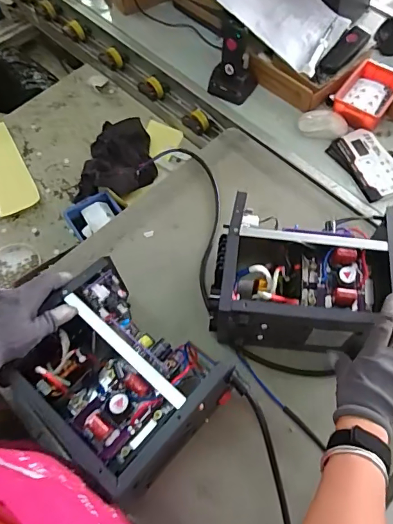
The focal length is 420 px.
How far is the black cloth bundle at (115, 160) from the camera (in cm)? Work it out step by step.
Edge pixels: (123, 119), (123, 199)
True size ≈ 17.1 cm
Apparent size = 199 - 119 = 80 px
Depth = focal length × true size / apparent size = 420 × 17.1 / 80 = 89.8 cm
